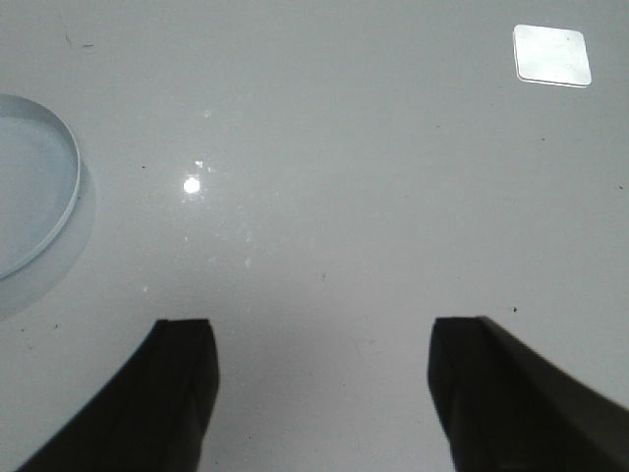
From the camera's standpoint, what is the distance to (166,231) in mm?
394

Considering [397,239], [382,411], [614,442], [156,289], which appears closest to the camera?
[614,442]

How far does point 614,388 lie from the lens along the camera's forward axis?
358 millimetres

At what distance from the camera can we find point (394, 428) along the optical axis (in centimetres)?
33.8

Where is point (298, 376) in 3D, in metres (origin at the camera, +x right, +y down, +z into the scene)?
(-0.009, 0.109, 0.350)

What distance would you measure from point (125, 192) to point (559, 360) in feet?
1.207

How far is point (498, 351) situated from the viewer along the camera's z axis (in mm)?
97

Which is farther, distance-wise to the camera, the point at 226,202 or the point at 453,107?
the point at 453,107

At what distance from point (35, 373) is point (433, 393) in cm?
32.5

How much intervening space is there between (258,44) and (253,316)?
0.921ft

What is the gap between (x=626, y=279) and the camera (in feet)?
1.307

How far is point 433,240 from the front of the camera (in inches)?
15.90

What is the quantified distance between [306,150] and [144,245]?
0.161 m

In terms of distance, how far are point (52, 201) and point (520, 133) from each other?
419mm

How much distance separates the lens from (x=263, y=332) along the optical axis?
1.188 ft

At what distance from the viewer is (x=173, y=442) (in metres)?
0.080

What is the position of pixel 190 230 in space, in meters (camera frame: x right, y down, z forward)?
(-0.099, 0.005, 0.396)

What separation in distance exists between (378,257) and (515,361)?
305 mm

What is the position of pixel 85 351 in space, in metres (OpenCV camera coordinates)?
(-0.162, 0.091, 0.349)

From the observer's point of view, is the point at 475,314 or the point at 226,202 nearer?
the point at 475,314

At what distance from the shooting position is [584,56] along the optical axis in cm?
51.1

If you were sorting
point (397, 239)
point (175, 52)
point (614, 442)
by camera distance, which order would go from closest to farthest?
point (614, 442)
point (397, 239)
point (175, 52)

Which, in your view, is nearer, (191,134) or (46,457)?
(46,457)
